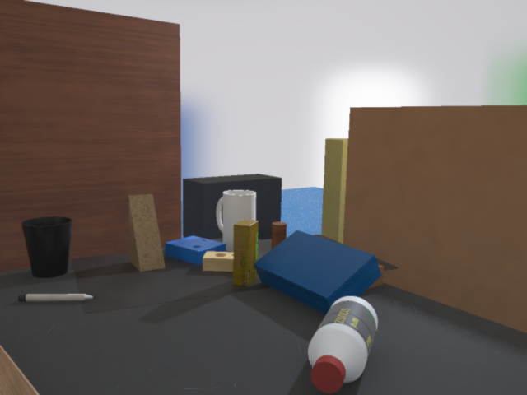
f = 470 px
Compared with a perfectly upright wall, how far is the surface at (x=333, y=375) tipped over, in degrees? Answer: 0
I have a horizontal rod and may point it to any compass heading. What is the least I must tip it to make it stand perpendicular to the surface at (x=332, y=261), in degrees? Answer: 63
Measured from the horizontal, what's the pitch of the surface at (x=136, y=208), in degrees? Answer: 62
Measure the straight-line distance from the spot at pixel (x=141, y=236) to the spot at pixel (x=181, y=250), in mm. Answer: 83
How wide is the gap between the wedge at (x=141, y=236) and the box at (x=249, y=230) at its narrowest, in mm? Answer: 140
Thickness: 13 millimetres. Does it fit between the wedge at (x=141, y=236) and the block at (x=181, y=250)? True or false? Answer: true
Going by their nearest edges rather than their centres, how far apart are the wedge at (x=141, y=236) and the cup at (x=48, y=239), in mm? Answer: 94
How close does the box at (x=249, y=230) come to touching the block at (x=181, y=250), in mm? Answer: 99
